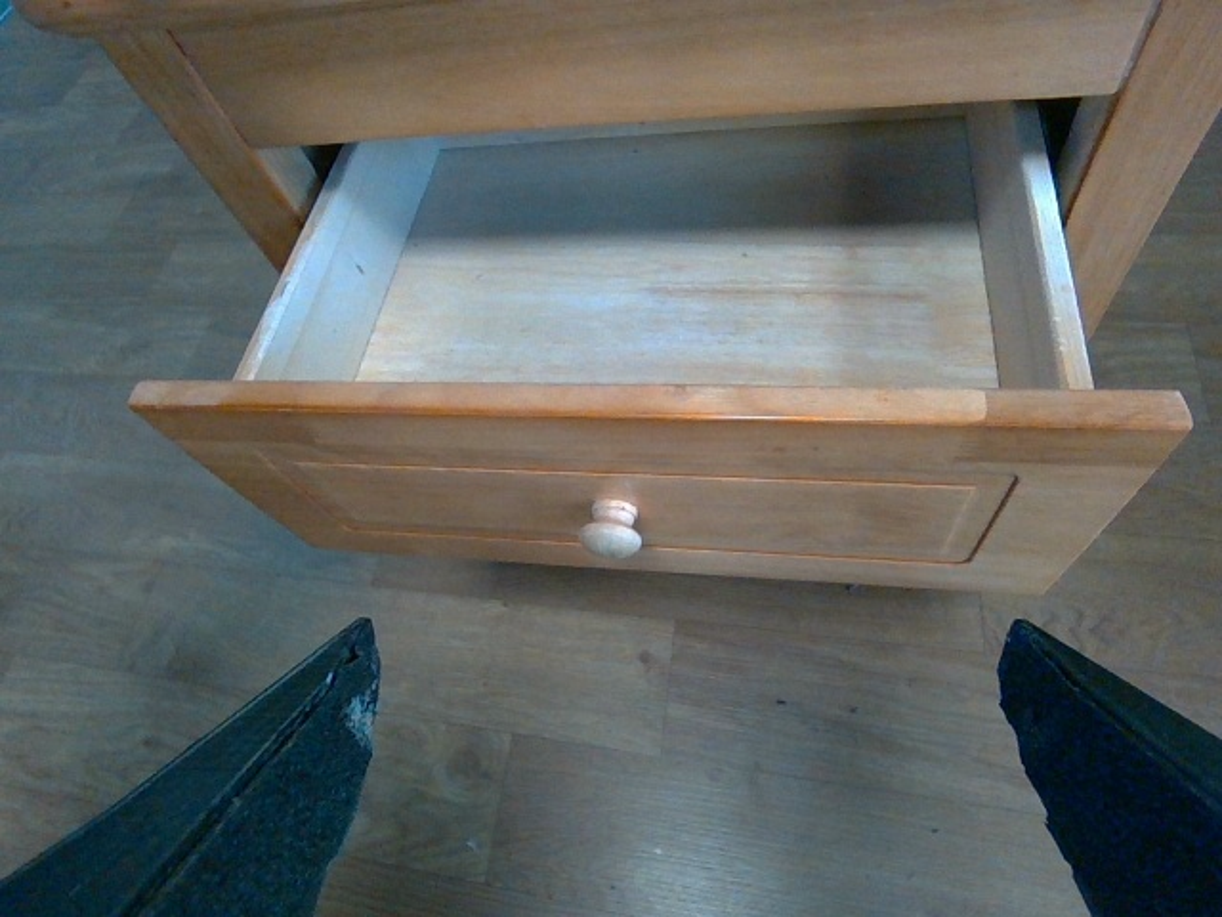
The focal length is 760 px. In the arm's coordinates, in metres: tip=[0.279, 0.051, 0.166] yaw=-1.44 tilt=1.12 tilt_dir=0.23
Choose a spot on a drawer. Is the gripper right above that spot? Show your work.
Drawer: at (787, 339)
Spot straight below the gripper: (765, 907)
Error right in the image ≈ 0.041 m
Error up in the image ≈ 0.229 m
Image right, in the arm's axes = (cos(yaw), sin(yaw)) = (cos(-1.44), sin(-1.44)) = (0.130, -0.991)
Image up, in the arm's axes = (-sin(yaw), cos(yaw)) = (0.991, 0.130)
Move = error right × image right + error up × image up = 0.041 × (0.130, -0.991) + 0.229 × (0.991, 0.130) = (0.232, -0.011) m
Goal = tip + move = (0.279, 0.051) + (0.232, -0.011) = (0.511, 0.040) m
Length of the move = √(0.232² + (-0.011)²) = 0.232 m
Lined up (within 0.02 m)? 0.232 ≥ 0.02, so no
